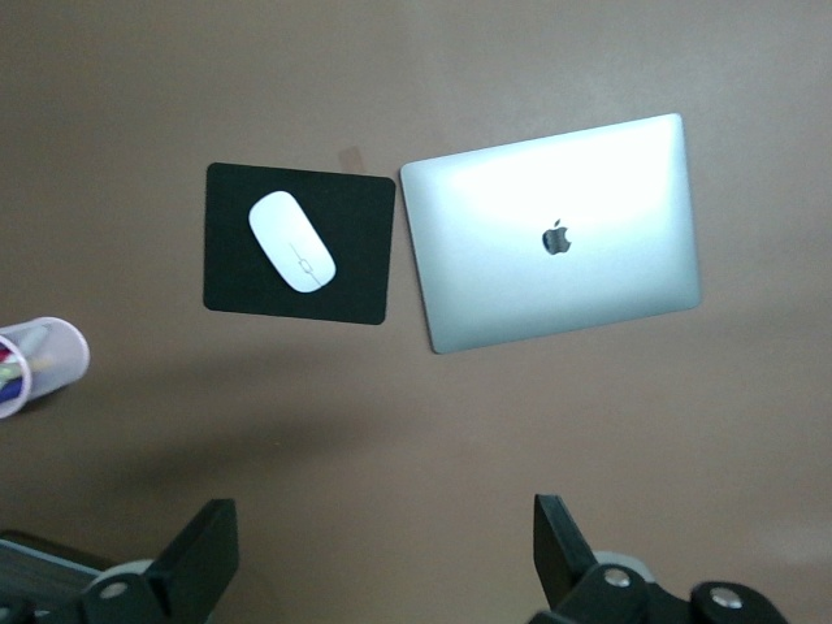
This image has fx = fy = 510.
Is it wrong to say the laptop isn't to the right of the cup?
yes
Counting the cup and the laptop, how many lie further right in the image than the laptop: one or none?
none
